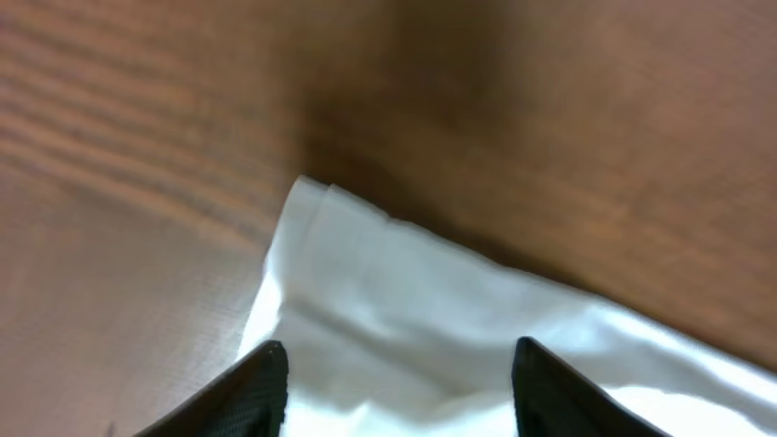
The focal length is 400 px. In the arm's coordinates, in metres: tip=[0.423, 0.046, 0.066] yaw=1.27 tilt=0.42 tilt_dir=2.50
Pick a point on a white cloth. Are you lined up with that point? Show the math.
White cloth: at (397, 316)
Where the gripper would land: (364, 287)
Error right in the picture ≈ 0.016 m
Error up in the picture ≈ -0.013 m
Picture right, in the arm's axes = (cos(yaw), sin(yaw)) = (cos(1.27), sin(1.27)) = (0.296, 0.955)
Picture up, in the arm's axes = (-sin(yaw), cos(yaw)) = (-0.955, 0.296)
Move = error right * picture right + error up * picture up = 0.016 * (0.296, 0.955) + (-0.013) * (-0.955, 0.296) = (0.017, 0.011) m
New position = tip + move = (0.423, 0.046) + (0.017, 0.011) = (0.440, 0.057) m
Length of the move = sqrt(0.017^2 + 0.011^2) = 0.02025 m
Lined up (within 0.02 m)? 0.02025 >= 0.02, so no
